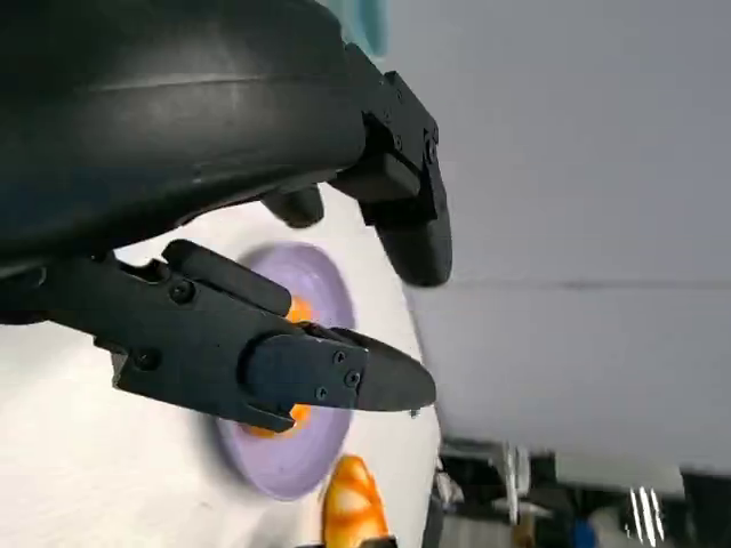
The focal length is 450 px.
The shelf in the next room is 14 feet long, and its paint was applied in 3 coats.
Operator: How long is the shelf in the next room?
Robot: The shelf in the next room is 14 feet long.
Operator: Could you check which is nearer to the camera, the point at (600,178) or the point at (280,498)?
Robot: the point at (280,498)
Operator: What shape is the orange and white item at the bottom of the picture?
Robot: Roughly a tapered wedge
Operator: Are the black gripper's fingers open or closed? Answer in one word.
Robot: Open
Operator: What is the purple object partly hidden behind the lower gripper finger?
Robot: A purple plate
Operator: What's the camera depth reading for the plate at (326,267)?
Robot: 0.39 m
